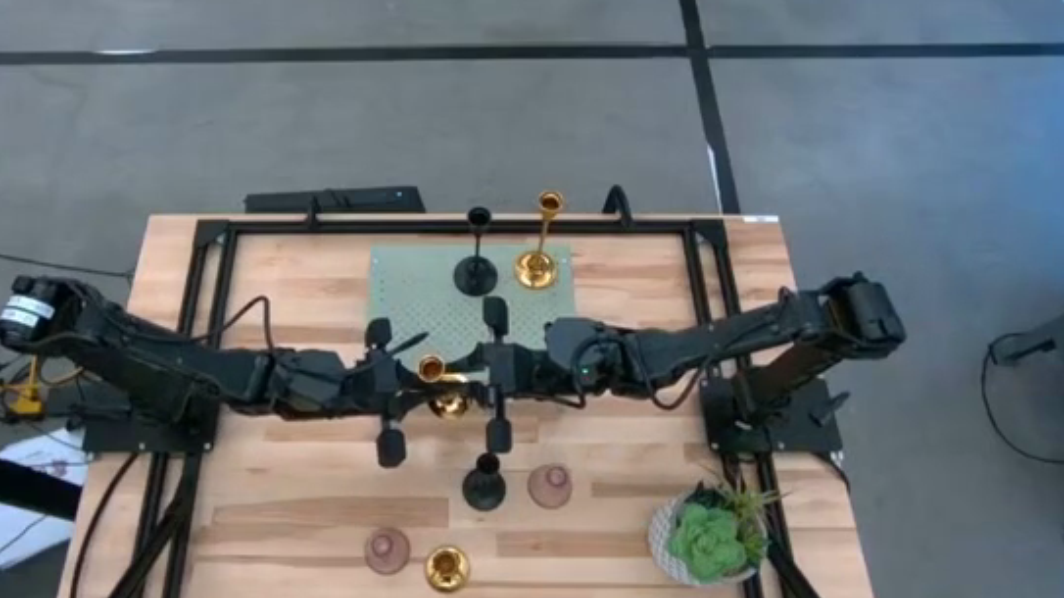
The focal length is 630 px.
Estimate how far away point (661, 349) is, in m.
0.719
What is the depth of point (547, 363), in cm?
74.1
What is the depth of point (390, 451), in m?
0.724
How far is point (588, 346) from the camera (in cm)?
66.7
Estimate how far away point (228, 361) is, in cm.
74.2
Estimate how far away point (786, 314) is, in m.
0.665
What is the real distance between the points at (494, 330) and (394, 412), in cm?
16.1
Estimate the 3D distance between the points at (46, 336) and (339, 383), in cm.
32.1
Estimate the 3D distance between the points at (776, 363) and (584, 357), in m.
0.352
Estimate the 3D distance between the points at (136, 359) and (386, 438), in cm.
30.1
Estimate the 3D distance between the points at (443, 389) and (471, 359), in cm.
5.4
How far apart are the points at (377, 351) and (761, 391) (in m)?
0.544
